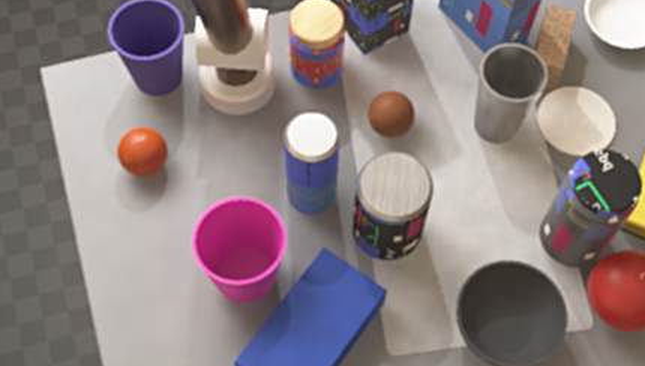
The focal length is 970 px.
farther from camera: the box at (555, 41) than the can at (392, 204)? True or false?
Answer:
True.
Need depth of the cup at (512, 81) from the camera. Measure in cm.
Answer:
The cup at (512, 81) is at a depth of 104.0 centimetres.
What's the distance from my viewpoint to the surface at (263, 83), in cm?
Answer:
The surface at (263, 83) is at a depth of 105.7 centimetres.
